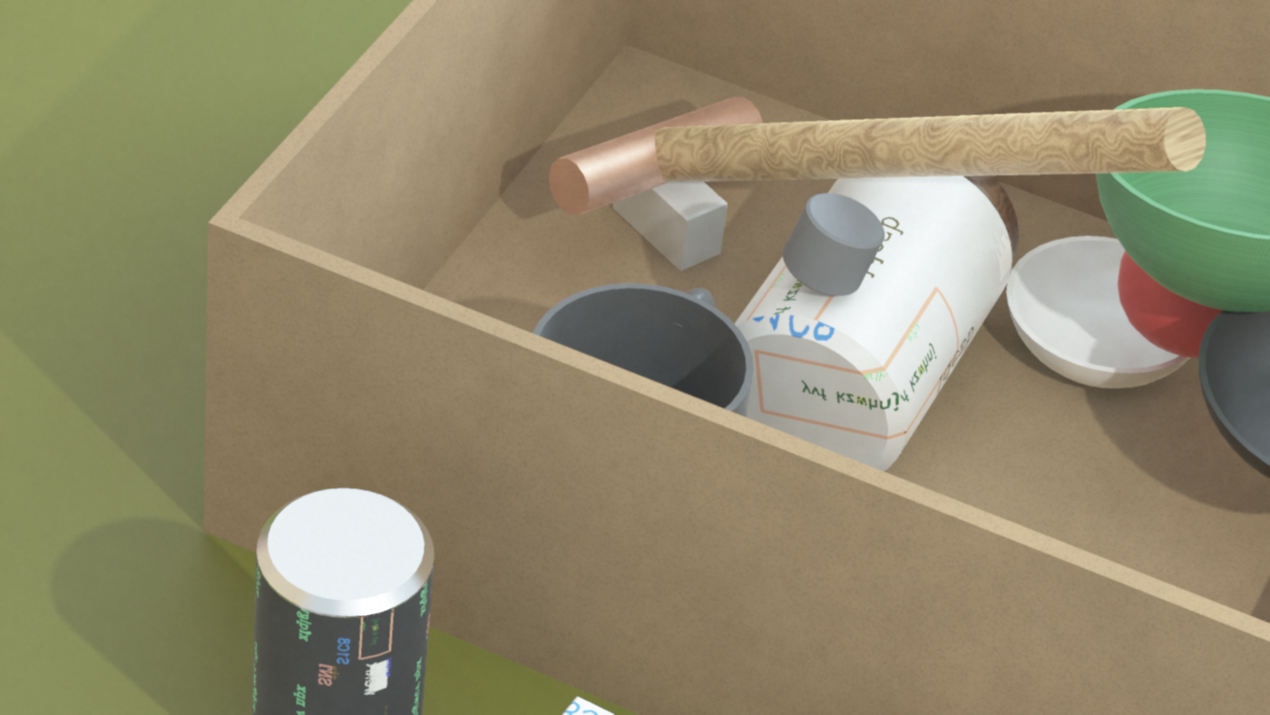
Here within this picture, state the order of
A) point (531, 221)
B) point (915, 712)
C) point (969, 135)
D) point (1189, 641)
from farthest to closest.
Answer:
point (531, 221)
point (969, 135)
point (915, 712)
point (1189, 641)

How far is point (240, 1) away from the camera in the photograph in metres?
1.769

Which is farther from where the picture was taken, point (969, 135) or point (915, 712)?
point (969, 135)

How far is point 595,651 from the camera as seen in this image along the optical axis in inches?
56.55

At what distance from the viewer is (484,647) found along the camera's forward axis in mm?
1465

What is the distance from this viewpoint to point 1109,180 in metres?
1.475

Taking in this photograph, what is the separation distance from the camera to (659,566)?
139.0 cm

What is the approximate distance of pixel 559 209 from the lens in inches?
65.76

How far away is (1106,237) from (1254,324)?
5.53 inches

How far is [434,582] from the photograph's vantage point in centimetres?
145.5

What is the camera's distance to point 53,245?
1.624 m

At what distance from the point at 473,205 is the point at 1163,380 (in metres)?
0.323

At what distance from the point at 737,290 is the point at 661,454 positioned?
0.297m

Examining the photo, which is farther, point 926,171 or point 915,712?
point 926,171

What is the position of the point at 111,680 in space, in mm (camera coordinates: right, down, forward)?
(-210, 129, 1435)

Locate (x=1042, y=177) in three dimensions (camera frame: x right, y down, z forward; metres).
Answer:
(0.193, -0.085, 1.702)

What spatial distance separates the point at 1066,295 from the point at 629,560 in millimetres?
338
